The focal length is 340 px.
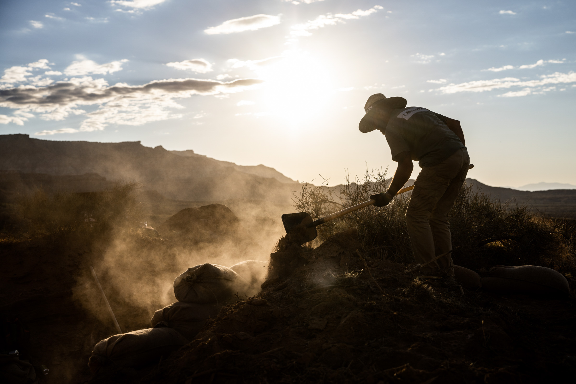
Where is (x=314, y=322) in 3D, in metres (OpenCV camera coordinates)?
(0.18, 0.90, 2.32)

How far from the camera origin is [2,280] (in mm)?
5820

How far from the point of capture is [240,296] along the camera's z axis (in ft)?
12.6

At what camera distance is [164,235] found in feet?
32.7

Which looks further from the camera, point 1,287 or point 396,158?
point 1,287

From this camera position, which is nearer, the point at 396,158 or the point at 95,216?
the point at 396,158

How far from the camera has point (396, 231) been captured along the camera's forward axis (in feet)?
15.4

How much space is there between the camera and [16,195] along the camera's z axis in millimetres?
22312

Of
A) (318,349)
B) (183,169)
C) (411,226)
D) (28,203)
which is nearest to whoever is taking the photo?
(318,349)

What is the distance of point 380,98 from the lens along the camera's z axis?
364 centimetres

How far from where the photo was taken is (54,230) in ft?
23.5

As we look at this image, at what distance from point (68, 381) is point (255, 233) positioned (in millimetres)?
5340

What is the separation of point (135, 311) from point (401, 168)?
5189mm

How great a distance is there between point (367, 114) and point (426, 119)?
624mm

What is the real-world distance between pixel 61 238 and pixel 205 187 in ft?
129

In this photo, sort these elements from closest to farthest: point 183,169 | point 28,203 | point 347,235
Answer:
point 347,235
point 28,203
point 183,169

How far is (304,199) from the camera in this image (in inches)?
235

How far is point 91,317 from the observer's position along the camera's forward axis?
5895mm

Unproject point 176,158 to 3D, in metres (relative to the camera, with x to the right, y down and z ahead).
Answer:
(-17.64, -5.30, 53.19)

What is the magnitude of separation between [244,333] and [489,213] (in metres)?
5.04

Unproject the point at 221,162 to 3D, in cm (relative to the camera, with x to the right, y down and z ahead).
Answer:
(-1165, -508, 5894)

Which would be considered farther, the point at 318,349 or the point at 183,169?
the point at 183,169

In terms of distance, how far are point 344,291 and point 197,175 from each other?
50024 millimetres
